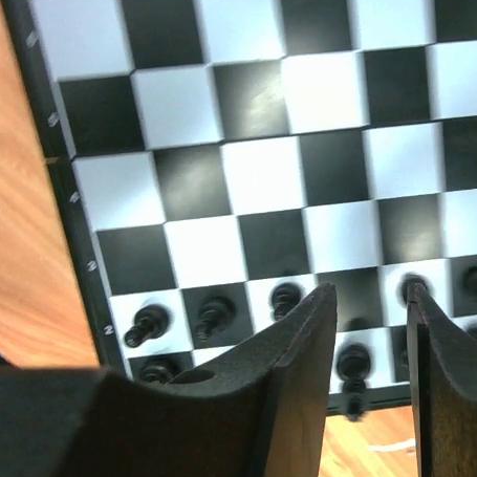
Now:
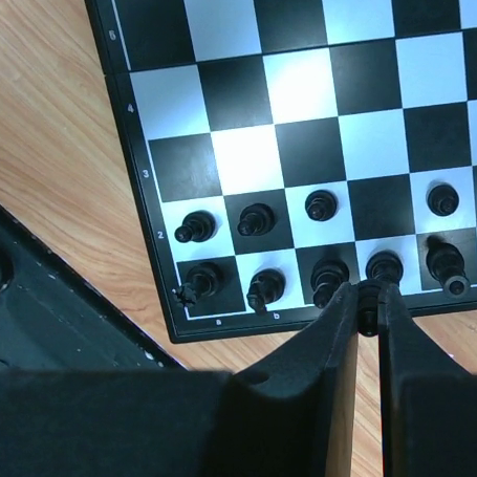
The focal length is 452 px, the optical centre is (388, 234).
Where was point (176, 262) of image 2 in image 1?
[126, 358]
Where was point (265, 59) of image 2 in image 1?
[224, 147]
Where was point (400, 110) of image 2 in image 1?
[370, 202]
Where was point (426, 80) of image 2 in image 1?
[397, 171]
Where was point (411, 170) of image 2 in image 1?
[381, 262]
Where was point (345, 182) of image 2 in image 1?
[312, 275]
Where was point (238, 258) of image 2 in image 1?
[195, 353]
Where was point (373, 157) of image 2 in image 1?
[341, 250]
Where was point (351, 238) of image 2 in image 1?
hidden
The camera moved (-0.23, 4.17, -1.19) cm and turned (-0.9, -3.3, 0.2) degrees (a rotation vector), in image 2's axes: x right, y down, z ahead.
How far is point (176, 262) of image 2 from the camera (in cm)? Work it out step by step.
In image 1: (126, 358)
Lens distortion: small
Corrected for the turn = (126, 358) rotated by (0.9, 3.3, -0.2) degrees = (161, 348)
Shift in y = 348 - 262 = 86 px
Pixels from centre = 348 - 234 = 114 px
Depth = (focal length * move down - pixels from centre * move ahead) / shift = (452 * 4.17 - 114 * (-1.19)) / 86 = (1884.84 - (-135.66)) / 86 = 2020.5 / 86 = 23.5 cm
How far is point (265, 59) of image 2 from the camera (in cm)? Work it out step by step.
In image 1: (224, 147)
Lens distortion: small
Corrected for the turn = (224, 147) rotated by (0.9, 3.3, -0.2) degrees = (252, 142)
Shift in y = 142 - 59 = 83 px
Pixels from centre = 142 - 234 = -92 px
Depth = (focal length * move down - pixels from centre * move ahead) / shift = (452 * 4.17 - (-92) * (-1.19)) / 83 = (1884.84 - 109.48) / 83 = 1775.36 / 83 = 21.4 cm
